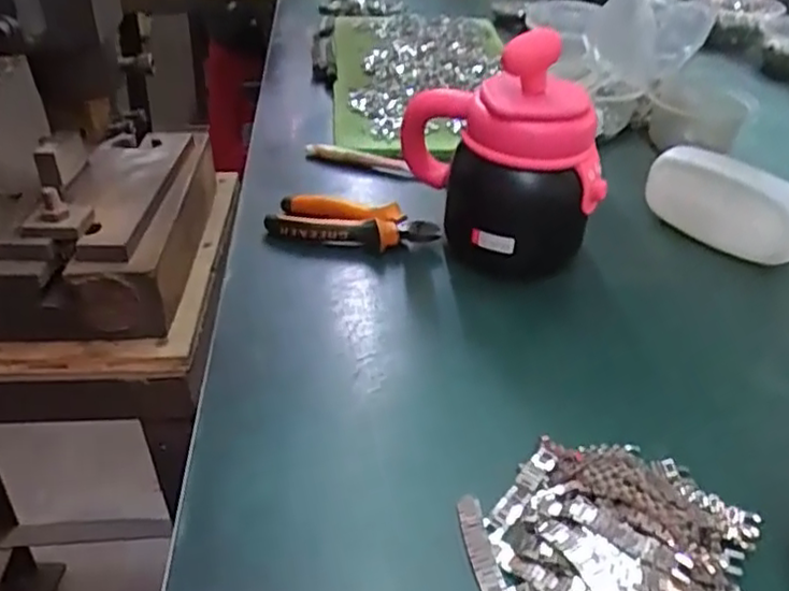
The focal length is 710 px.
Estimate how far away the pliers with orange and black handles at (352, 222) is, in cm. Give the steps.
Opposite edges: (264, 217), (441, 234)
Actual size ≈ 15.9 cm
Apparent size = √((441 − 264)² + (234 − 217)²) = 178 px
Depth = focal length × actual size / apparent size = 710 × 15.9 / 178 = 63.4 cm
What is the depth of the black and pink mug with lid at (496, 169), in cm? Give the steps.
Opposite edges: (448, 89), (544, 275)
Actual size ≈ 17.3 cm
Apparent size = √((544 − 448)² + (275 − 89)²) = 209 px
Depth = focal length × actual size / apparent size = 710 × 17.3 / 209 = 58.8 cm
